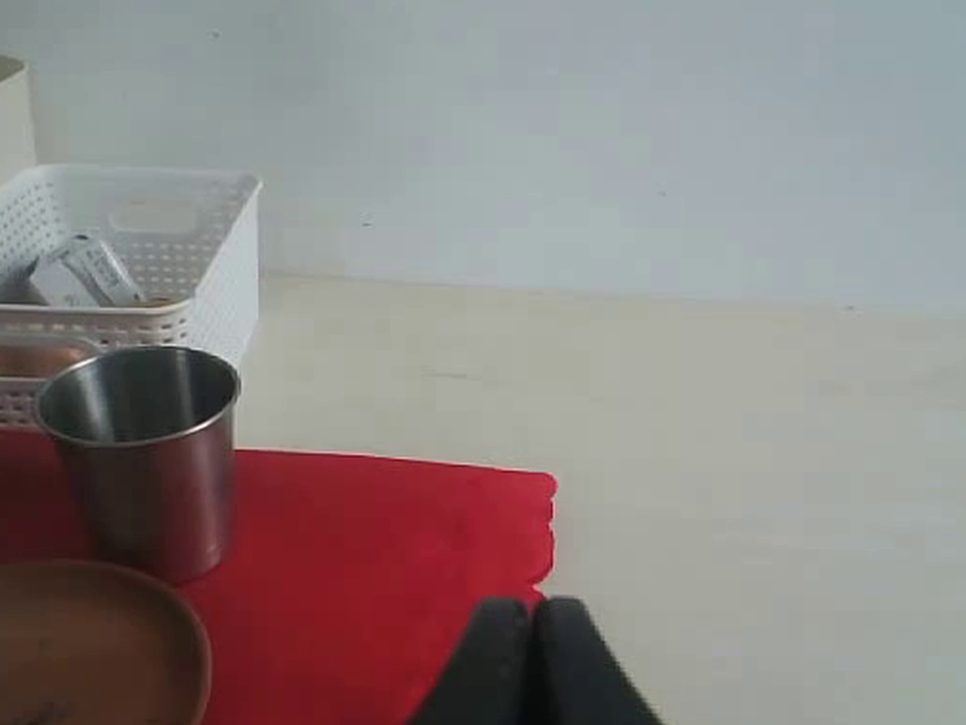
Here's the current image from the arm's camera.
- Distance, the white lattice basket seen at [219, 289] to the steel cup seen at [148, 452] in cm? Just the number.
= 17.0
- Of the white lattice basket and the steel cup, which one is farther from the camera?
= white lattice basket
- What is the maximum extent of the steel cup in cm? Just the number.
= 9.3
